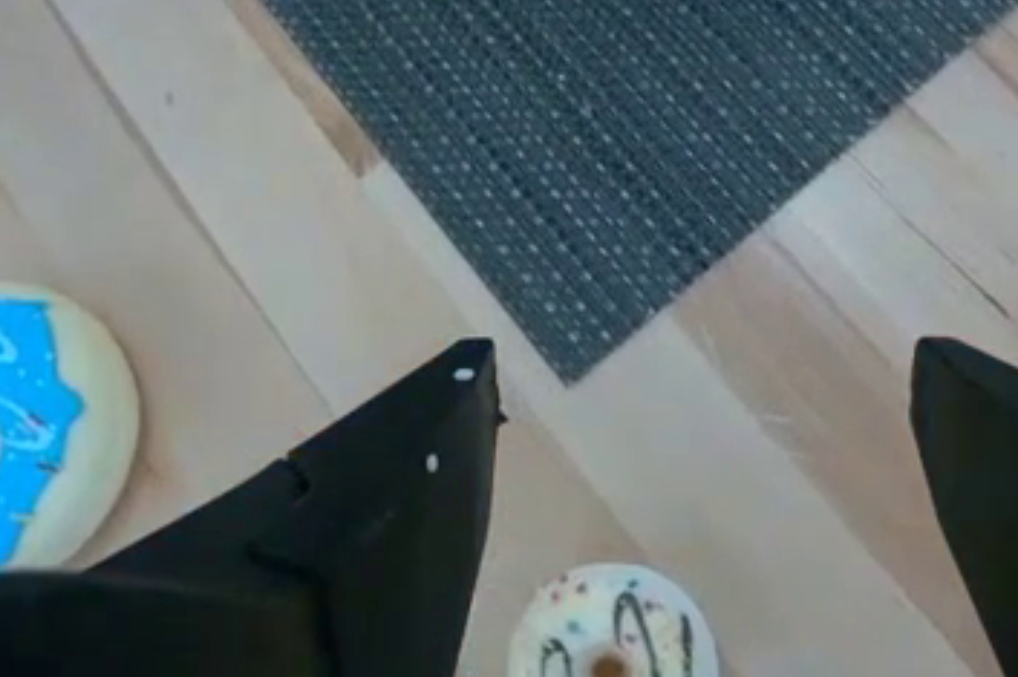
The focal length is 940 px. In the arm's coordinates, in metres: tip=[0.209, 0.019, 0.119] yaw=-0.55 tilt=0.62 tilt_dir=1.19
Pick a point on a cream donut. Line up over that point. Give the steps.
Cream donut: pixel (609, 658)
Going straight down, the gripper lands at: (718, 417)
Error right in the picture ≈ -0.027 m
Error up in the picture ≈ -0.056 m
Picture right, in the arm's axes = (cos(yaw), sin(yaw)) = (cos(-0.55), sin(-0.55)) = (0.853, -0.523)
Picture up, in the arm's axes = (-sin(yaw), cos(yaw)) = (0.523, 0.853)
Move = error right × picture right + error up × picture up = -0.027 × (0.853, -0.523) + (-0.056) × (0.523, 0.853) = (-0.052, -0.034) m
Target = tip + move = (0.209, 0.019) + (-0.052, -0.034) = (0.157, -0.015) m
Length of the move = √((-0.052)² + (-0.034)²) = 0.062 m
Lined up to begin with (within 0.02 m)? 0.062 ≥ 0.02, so no
